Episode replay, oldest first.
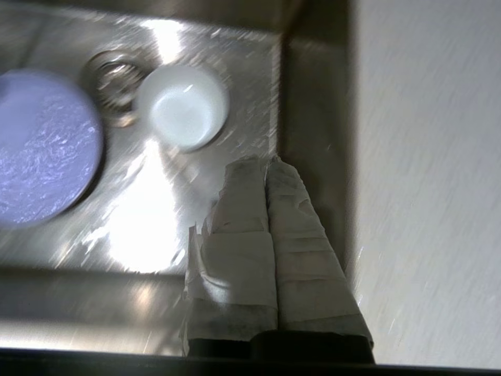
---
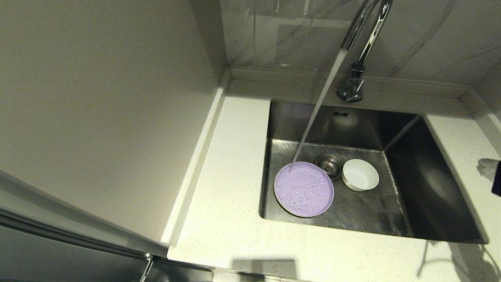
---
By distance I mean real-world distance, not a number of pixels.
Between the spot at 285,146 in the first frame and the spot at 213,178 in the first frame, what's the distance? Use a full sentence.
The real-world distance between the spot at 285,146 in the first frame and the spot at 213,178 in the first frame is approximately 11.3 centimeters.
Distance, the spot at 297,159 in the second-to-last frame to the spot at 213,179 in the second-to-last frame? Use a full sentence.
From the spot at 297,159 in the second-to-last frame to the spot at 213,179 in the second-to-last frame it is 12.9 centimeters.
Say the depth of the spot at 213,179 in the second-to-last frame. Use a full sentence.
Relative to the camera, the spot at 213,179 in the second-to-last frame sits at a depth of 49.0 centimeters.
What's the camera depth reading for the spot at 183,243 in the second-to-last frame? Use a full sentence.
The distance between the lens and the spot at 183,243 in the second-to-last frame is 46.6 centimeters.
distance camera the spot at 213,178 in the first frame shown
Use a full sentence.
The spot at 213,178 in the first frame shown appears at a camera distance of 49.1 centimeters.
